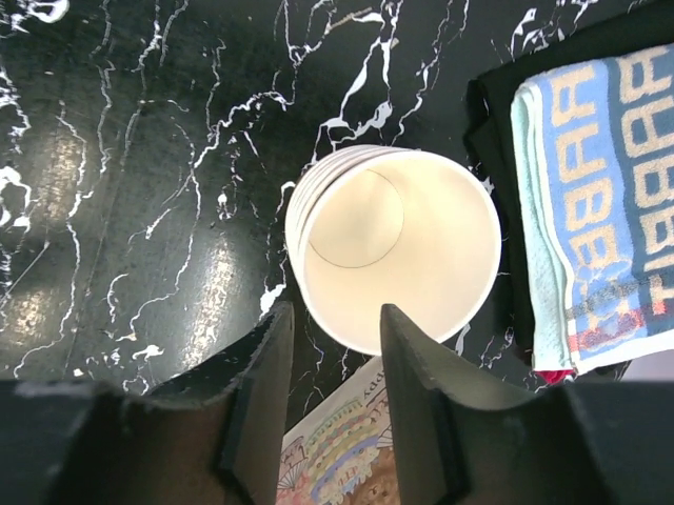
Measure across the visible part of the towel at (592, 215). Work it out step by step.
Physical size: about 24.4 cm
Edges: (592, 61), (592, 368)
Size in the image = 368 - 61 = 307 px
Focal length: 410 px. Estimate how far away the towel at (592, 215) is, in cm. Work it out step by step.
Distance = focal length * physical size / size in the image = 410 * 24.4 / 307 = 32.6 cm
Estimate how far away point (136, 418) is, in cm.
4.0
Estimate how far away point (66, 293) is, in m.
0.292
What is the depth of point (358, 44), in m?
0.287
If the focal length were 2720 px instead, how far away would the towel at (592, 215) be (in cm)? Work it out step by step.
Distance = focal length * physical size / size in the image = 2720 * 24.4 / 307 = 216.2 cm
